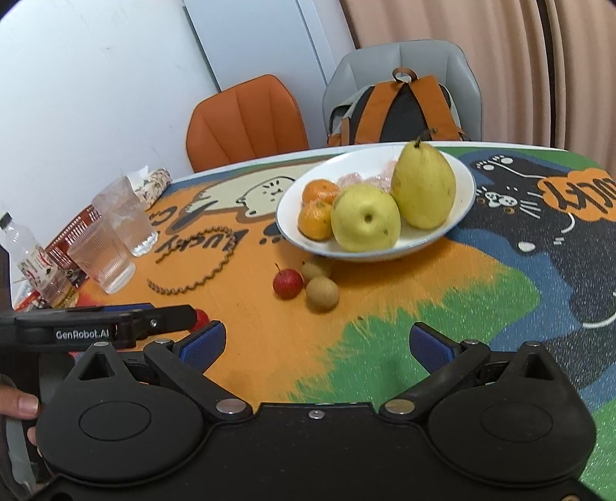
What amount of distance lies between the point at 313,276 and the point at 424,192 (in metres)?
0.116

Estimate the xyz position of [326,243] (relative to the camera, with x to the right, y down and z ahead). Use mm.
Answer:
(9, -10, 283)

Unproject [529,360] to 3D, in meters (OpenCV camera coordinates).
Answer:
(0.069, 0.035, 0.070)

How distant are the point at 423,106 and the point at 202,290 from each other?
0.623 meters

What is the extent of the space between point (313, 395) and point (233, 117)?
1116mm

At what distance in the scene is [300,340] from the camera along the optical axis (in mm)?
221

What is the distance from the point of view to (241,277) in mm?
303

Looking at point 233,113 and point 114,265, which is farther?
point 233,113

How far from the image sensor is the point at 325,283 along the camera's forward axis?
229 mm

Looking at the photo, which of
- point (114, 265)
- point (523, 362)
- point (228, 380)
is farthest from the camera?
point (114, 265)

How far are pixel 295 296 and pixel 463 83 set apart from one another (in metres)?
0.677

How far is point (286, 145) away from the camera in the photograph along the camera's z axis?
103.8cm

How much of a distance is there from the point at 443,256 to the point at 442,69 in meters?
0.647

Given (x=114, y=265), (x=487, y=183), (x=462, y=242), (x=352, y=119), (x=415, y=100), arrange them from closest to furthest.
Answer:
1. (x=462, y=242)
2. (x=487, y=183)
3. (x=114, y=265)
4. (x=415, y=100)
5. (x=352, y=119)

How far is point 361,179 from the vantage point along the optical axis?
32.0 cm

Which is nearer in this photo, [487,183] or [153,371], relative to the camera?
[153,371]

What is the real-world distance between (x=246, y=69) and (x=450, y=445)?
1284 mm

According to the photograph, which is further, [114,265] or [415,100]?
[415,100]

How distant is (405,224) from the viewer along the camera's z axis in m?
0.268

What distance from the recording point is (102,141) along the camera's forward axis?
0.692 metres

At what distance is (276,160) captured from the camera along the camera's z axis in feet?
1.795

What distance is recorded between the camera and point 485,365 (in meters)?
0.076

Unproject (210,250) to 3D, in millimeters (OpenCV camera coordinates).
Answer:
(-140, -4, 363)
